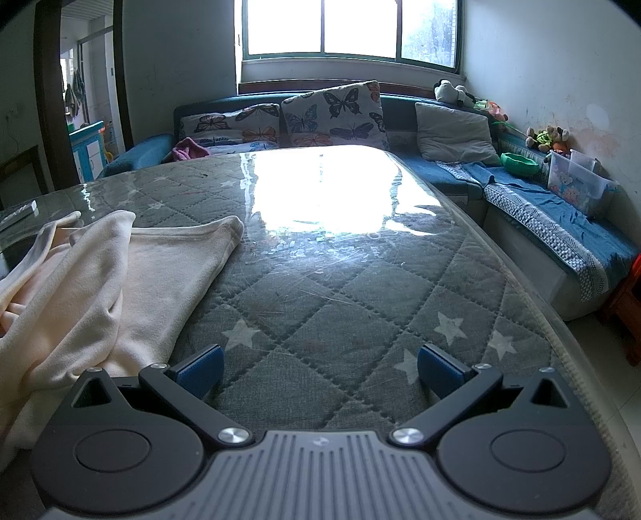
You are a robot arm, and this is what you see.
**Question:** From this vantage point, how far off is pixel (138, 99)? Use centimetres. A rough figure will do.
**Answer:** 147 centimetres

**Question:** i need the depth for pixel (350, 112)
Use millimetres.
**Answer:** 1598 millimetres

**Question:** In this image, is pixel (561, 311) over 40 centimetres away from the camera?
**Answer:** yes

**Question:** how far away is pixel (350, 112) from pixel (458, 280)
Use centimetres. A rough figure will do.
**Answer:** 171 centimetres

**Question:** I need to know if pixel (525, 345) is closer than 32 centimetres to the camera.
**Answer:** yes

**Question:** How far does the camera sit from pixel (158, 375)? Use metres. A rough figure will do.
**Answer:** 0.08 metres

